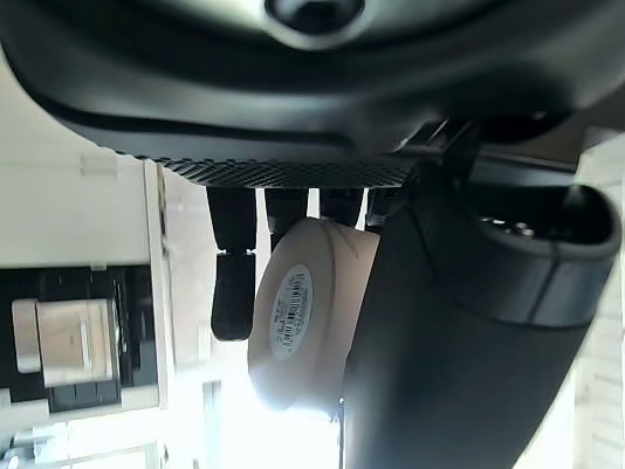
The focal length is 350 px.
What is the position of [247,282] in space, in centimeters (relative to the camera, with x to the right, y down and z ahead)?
(-2.6, 2.0, 14.3)

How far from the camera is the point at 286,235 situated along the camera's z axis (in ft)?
0.46

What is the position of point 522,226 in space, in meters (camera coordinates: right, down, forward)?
(0.036, -0.001, 0.060)

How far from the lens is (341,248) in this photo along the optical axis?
11.0cm

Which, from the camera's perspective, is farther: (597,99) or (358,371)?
(358,371)

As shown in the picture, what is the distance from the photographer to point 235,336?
0.454 feet

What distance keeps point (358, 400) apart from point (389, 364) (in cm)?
1.5

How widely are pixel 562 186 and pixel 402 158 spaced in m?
0.03

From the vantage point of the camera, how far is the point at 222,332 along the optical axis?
5.45 inches

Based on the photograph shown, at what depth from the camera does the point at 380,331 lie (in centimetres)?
6.8

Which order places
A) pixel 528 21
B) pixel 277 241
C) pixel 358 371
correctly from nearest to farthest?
1. pixel 528 21
2. pixel 358 371
3. pixel 277 241

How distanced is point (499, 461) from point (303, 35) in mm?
80

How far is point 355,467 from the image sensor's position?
7.6cm

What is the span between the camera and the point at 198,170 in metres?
0.09

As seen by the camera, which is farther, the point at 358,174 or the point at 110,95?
the point at 358,174

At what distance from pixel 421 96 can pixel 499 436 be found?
0.199 feet

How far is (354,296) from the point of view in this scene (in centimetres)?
10.1

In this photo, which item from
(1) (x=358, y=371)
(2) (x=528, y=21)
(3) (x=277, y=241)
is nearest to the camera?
(2) (x=528, y=21)

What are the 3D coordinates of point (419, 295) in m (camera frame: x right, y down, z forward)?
(0.019, 0.011, 0.060)

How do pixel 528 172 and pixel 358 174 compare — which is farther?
pixel 358 174

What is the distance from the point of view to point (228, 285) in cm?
14.2

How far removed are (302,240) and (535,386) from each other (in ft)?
0.27

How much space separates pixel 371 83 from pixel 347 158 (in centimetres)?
1.7
